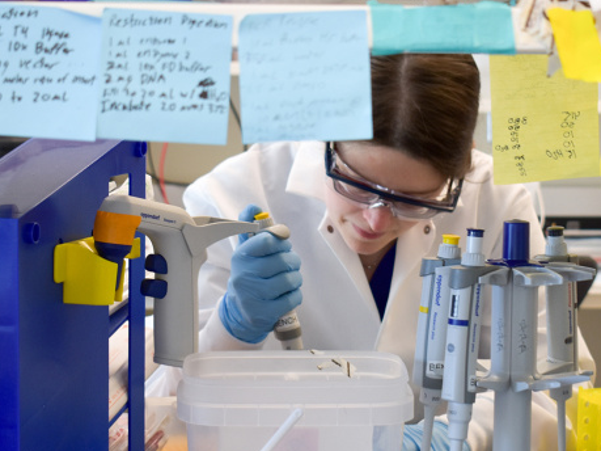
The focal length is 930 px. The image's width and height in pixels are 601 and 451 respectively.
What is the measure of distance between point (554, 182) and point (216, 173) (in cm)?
185

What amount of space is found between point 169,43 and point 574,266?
0.49m

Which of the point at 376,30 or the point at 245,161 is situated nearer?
the point at 376,30

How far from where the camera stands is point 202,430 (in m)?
1.03

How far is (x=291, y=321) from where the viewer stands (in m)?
1.44

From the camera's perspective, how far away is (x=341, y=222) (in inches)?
71.3

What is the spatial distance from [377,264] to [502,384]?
109 cm

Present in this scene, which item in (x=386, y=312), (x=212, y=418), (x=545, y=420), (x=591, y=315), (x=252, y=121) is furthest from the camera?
(x=591, y=315)

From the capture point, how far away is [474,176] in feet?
6.61

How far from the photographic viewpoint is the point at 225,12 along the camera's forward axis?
2.65 feet

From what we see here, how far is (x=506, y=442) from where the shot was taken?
39.7 inches

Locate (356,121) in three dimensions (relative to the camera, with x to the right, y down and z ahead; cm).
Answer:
(5, -9, 78)

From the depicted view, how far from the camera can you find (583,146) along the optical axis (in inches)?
39.5

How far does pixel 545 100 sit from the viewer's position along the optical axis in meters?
1.03

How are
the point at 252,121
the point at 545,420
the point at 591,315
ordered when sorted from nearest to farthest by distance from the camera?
the point at 252,121, the point at 545,420, the point at 591,315

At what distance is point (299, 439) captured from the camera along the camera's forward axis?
1022 mm

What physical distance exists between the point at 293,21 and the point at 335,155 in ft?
2.36

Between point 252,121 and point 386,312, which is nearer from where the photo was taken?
point 252,121

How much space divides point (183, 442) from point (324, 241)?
78 centimetres

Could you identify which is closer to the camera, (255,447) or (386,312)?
(255,447)

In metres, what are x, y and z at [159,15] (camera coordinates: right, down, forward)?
(-0.12, -0.18, 0.80)

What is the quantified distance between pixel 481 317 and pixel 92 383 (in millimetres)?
454

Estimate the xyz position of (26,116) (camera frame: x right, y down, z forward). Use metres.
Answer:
(-0.23, -0.09, 0.80)
